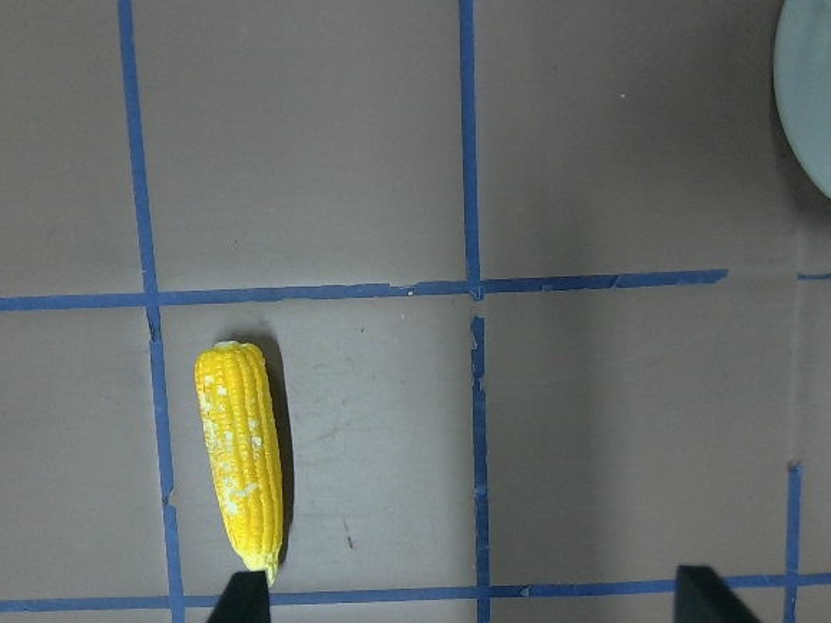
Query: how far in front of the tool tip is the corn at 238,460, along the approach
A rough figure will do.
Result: 295 millimetres
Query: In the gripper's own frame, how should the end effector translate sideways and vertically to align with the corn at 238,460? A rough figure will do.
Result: 137 millimetres to the left and 55 millimetres down
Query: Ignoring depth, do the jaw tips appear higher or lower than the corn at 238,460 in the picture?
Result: lower
